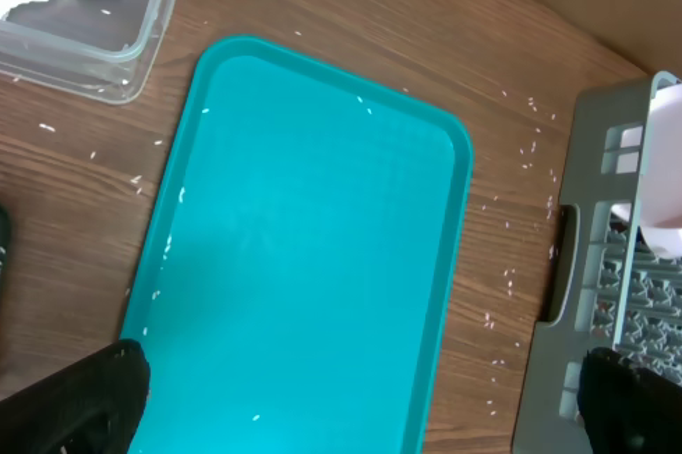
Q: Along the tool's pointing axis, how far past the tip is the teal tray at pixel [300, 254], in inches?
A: 11.8 inches in the pointing direction.
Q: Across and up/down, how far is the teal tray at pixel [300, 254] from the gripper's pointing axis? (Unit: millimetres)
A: Go 62 millimetres to the left and 163 millimetres down.
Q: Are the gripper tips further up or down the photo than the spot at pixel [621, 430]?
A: In the photo, the gripper tips appear further up.
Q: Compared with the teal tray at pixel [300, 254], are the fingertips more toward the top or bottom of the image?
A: The fingertips are closer to the bottom edge than the teal tray at pixel [300, 254].
